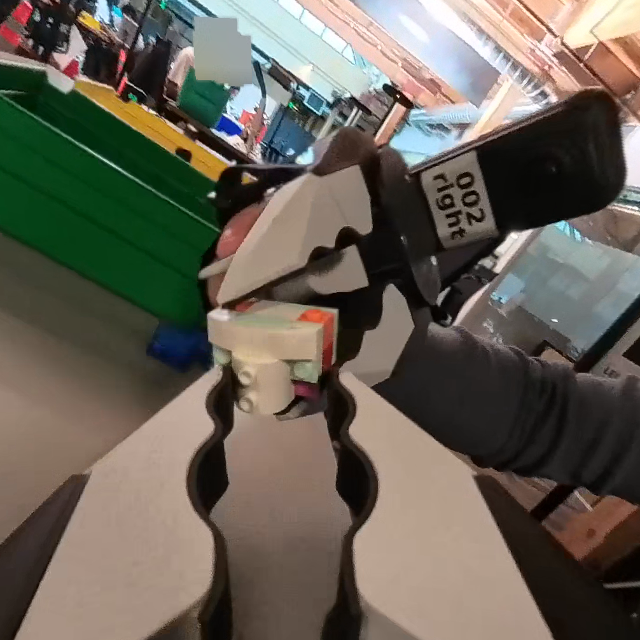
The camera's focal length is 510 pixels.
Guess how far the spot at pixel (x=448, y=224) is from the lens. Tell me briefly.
Estimated at 11 inches.

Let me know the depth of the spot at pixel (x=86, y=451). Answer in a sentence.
Its depth is about 10 inches.

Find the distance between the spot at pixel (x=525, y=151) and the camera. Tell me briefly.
Estimated at 9 inches.

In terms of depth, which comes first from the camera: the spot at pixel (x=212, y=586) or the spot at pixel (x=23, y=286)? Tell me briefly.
The spot at pixel (x=212, y=586), it seems.

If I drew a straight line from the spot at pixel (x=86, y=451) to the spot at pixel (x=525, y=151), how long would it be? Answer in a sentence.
I get 10 inches.

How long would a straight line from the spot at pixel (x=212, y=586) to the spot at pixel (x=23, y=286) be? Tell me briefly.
roughly 15 inches

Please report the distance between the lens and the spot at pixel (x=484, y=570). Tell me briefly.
Depth: 3 inches.

